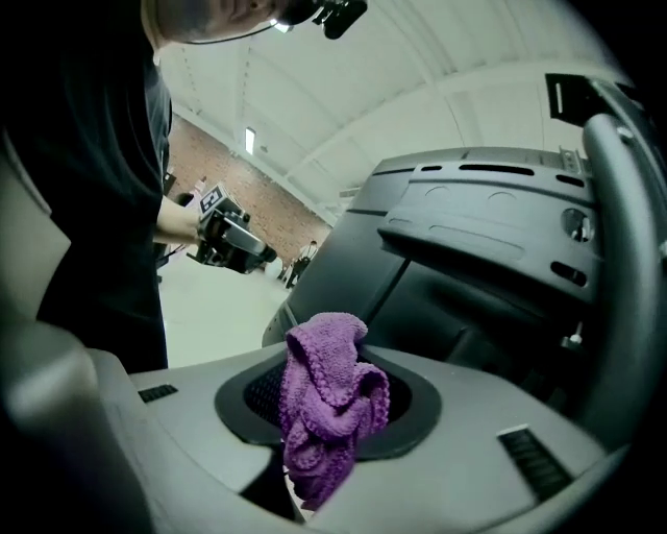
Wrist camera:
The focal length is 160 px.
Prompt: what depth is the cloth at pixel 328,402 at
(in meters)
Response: It's about 0.069 m away.

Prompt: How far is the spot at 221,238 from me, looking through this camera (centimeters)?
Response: Approximately 26.5 cm.

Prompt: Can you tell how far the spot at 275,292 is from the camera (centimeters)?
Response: About 389.5 cm from the camera.

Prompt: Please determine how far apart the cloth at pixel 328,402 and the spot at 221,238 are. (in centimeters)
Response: About 31.1 cm.

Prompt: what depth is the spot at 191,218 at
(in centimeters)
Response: Around 26.8 cm.

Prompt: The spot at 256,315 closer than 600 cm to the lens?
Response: yes

